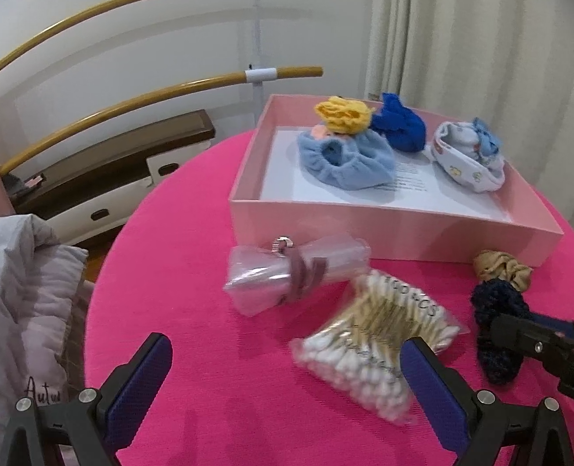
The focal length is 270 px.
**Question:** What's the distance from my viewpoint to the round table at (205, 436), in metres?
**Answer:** 0.130 m

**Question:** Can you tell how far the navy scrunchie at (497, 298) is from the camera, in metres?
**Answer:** 0.143 m

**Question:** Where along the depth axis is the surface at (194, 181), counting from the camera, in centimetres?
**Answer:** 30.8 cm

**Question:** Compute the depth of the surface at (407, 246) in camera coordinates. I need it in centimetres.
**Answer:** 21.4 cm

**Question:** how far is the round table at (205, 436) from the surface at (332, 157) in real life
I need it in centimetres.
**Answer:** 27.6 cm

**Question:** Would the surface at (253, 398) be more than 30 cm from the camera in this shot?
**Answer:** No

